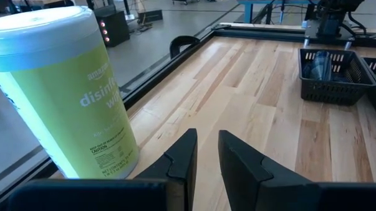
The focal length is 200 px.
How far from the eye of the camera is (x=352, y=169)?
0.26 meters

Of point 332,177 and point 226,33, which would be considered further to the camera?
point 226,33

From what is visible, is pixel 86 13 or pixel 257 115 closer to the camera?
pixel 86 13

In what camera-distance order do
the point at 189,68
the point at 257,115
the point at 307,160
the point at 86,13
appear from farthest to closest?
the point at 189,68 → the point at 257,115 → the point at 307,160 → the point at 86,13

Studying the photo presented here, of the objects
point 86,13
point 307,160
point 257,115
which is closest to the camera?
point 86,13

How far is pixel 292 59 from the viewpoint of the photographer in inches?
21.58

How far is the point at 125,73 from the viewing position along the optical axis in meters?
2.52

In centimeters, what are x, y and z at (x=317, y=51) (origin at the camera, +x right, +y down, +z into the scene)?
(29.3, -12.3, 45.1)

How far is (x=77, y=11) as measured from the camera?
0.19 m

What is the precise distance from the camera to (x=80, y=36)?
0.18 meters

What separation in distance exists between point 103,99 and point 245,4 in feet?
5.76

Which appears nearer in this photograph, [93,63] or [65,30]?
[65,30]

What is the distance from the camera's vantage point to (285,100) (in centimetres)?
40.1

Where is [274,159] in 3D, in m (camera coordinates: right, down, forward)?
(0.125, 0.078, 0.290)

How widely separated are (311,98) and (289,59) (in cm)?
20.2

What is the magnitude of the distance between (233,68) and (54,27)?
441 millimetres

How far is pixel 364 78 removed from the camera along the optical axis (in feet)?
1.17

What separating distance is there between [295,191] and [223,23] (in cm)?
87.0

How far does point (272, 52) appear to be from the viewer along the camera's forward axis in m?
0.60

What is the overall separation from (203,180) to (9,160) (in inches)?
76.72

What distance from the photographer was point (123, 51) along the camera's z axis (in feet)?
10.48

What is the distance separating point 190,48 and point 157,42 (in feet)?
9.57

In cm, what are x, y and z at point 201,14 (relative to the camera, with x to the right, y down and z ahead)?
(31.1, -207.3, 456.3)
